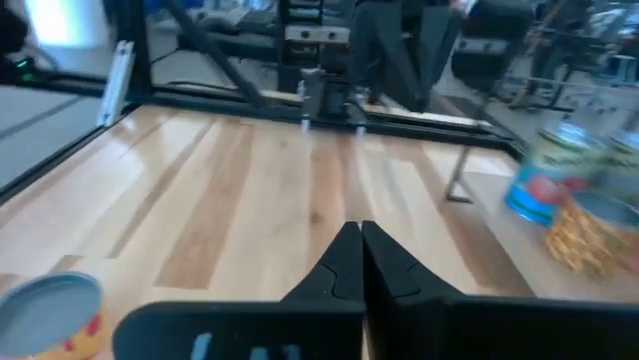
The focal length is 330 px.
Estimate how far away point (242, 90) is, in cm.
61.0
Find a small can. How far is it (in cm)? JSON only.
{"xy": [557, 169], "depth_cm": 34.2}
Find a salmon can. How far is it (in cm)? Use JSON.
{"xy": [52, 314], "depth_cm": 22.0}
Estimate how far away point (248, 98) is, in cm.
61.9
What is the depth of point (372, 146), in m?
0.595
